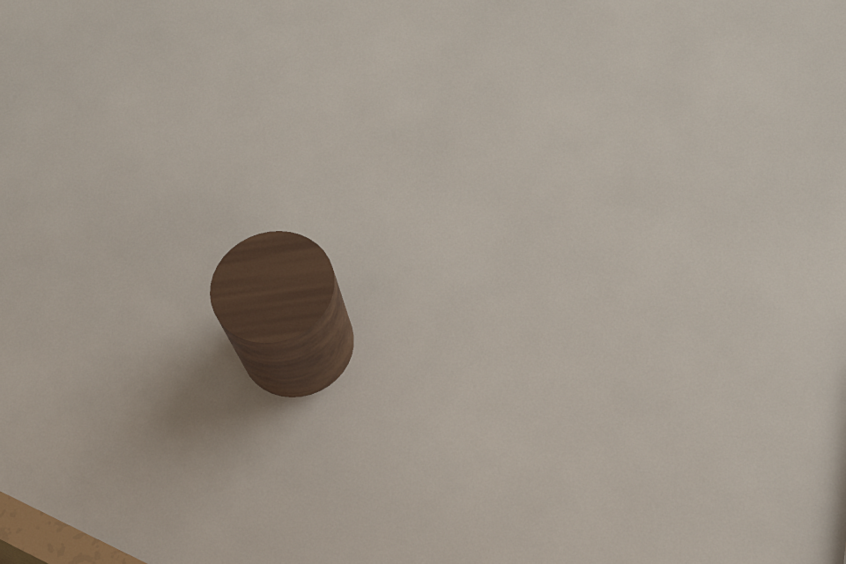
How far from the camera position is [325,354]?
373mm

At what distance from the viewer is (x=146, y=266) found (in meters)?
0.420

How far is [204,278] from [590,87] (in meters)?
0.161

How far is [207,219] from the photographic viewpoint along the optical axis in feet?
1.400

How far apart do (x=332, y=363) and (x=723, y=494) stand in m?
0.132

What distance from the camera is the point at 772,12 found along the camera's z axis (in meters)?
0.449

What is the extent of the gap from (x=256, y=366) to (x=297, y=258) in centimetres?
3.8

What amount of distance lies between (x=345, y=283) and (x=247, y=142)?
0.243 feet

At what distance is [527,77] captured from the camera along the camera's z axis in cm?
44.4

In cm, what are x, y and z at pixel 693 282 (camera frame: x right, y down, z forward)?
(9.3, 0.0, 39.8)

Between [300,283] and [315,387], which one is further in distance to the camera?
[315,387]

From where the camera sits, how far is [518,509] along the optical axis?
0.366 m

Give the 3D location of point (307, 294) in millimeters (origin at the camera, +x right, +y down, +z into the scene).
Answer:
(-36, 4, 359)

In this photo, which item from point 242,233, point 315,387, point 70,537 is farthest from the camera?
point 242,233

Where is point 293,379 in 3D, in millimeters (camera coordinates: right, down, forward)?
(-42, 32, 377)

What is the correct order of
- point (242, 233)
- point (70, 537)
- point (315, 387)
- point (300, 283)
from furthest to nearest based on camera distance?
point (242, 233) → point (315, 387) → point (300, 283) → point (70, 537)

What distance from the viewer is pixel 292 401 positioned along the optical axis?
39.0cm

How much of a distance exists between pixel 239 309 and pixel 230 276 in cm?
1.2

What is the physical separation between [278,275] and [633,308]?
12.2 cm

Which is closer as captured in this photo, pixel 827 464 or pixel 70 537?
pixel 70 537

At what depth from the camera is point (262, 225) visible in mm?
424

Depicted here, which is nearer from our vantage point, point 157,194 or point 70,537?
point 70,537

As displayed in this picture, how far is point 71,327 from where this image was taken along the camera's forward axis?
41.1cm
